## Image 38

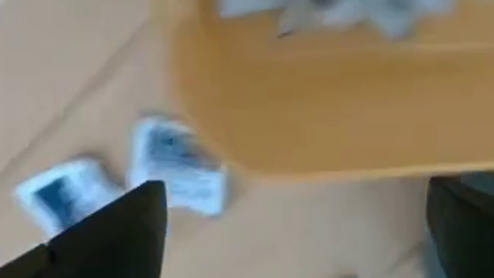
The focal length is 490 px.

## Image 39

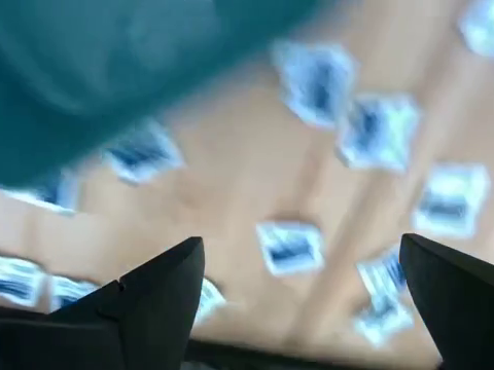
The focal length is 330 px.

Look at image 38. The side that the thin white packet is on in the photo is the left.
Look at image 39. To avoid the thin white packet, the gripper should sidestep right.
